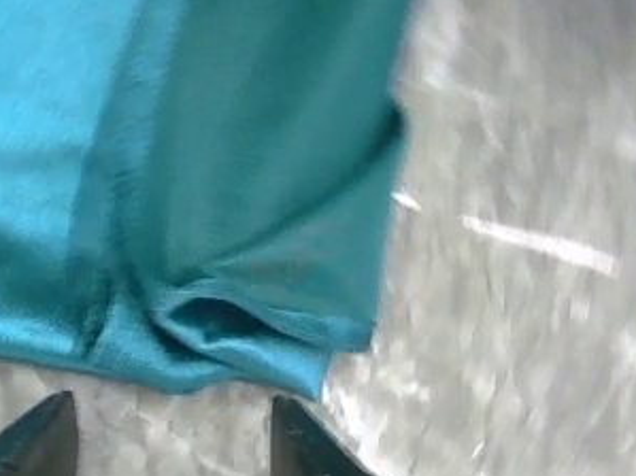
> How far is point column 94, row 309 from where the picture was taken? Use cm.
20.7 centimetres
> distance from camera to point column 279, row 20? Use cm.
22.5 centimetres
> Point column 386, row 181 vs point column 617, row 334: is the first one farther from the camera? Reply YES or NO.
NO
> For this image, is point column 245, row 383 less than 10 centimetres away from the camera? Reply YES or NO.
NO
